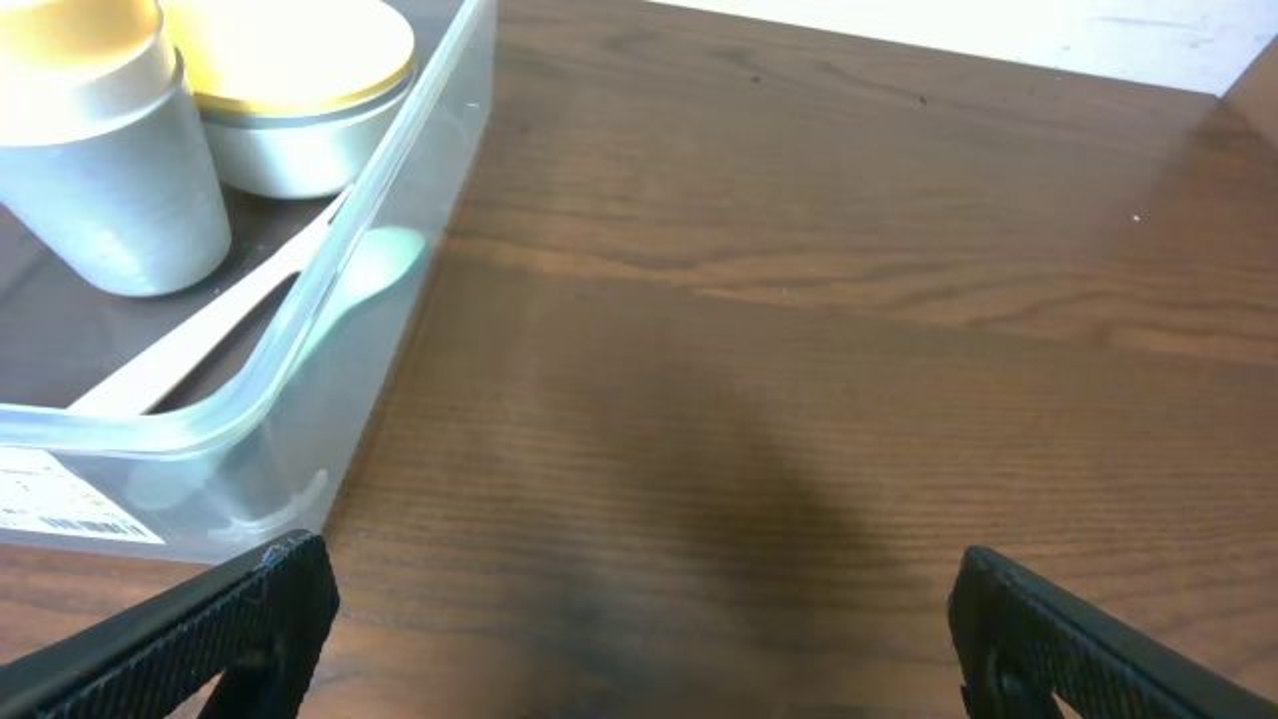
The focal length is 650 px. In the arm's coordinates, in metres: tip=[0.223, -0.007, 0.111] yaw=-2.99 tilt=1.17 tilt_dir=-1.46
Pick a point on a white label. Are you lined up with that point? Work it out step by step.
White label: at (72, 498)
Going straight down, the gripper lands: below the image
Offset right in the image ≈ -0.144 m
Offset up in the image ≈ 0.048 m
Image right, in the arm's axes = (cos(yaw), sin(yaw)) = (cos(-2.99), sin(-2.99)) = (-0.989, -0.151)
Image up, in the arm's axes = (-sin(yaw), cos(yaw)) = (0.151, -0.989)
Move = offset right · image right + offset up · image up = -0.144 · (-0.989, -0.151) + 0.048 · (0.151, -0.989) = (0.150, -0.026) m
Target = tip + move = (0.223, -0.007) + (0.150, -0.026) = (0.373, -0.033) m
Length of the move = √(0.150² + (-0.026)²) = 0.152 m
Lined up (within 0.02 m)? 0.152 ≥ 0.02, so no
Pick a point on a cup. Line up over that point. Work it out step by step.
Cup: at (110, 148)
Going straight down, the gripper lands: below the image
Offset right in the image ≈ -0.173 m
Offset up in the image ≈ 0.156 m
Image right, in the arm's axes = (cos(yaw), sin(yaw)) = (cos(-2.99), sin(-2.99)) = (-0.989, -0.151)
Image up, in the arm's axes = (-sin(yaw), cos(yaw)) = (0.151, -0.989)
Move = offset right · image right + offset up · image up = -0.173 · (-0.989, -0.151) + 0.156 · (0.151, -0.989) = (0.195, -0.128) m
Target = tip + move = (0.223, -0.007) + (0.195, -0.128) = (0.418, -0.135) m
Length of the move = √(0.195² + (-0.128)²) = 0.233 m
Lined up to begin with (within 0.02 m)? 0.233 ≥ 0.02, so no
